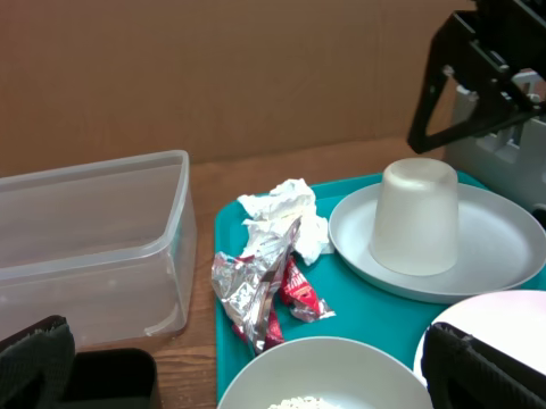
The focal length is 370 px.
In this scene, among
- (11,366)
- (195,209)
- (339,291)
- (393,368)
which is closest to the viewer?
(11,366)

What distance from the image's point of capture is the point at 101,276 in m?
0.258

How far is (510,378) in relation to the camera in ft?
0.225

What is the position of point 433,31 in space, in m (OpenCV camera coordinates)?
(0.231, -0.250, 0.546)

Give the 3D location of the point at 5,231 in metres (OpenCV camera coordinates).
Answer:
(-0.317, 0.032, 0.413)

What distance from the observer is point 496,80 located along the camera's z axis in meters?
0.202

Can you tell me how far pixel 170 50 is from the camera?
539 millimetres

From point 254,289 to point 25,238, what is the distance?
12.30 inches

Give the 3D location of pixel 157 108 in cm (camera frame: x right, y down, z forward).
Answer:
(-18.5, -15.4, 58.0)

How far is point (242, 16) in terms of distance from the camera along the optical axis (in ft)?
1.714

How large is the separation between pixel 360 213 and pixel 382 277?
3.92 inches

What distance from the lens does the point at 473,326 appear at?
0.266 m

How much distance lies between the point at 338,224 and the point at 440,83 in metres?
0.188

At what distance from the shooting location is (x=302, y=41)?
0.543 m

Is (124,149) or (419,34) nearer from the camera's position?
(419,34)

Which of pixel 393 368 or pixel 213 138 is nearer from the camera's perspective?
pixel 393 368

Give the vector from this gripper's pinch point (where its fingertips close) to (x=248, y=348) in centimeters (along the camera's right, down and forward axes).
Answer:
(-1.2, 7.4, 18.1)

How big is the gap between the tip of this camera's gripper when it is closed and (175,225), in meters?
0.191

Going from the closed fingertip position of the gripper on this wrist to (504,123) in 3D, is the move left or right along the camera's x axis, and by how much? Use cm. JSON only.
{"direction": "right", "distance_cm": 13.1}

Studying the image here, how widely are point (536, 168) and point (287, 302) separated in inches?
10.48

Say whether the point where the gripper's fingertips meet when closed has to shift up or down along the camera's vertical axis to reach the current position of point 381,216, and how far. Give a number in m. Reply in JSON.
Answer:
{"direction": "up", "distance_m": 0.024}

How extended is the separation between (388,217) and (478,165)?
18.8 cm

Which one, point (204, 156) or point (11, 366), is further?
point (204, 156)

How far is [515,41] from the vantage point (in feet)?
0.653

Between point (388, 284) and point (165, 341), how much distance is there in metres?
0.190

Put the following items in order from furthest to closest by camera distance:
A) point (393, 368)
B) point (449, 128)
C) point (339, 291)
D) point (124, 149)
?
point (124, 149)
point (339, 291)
point (449, 128)
point (393, 368)

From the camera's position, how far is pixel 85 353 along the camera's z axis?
0.246 meters
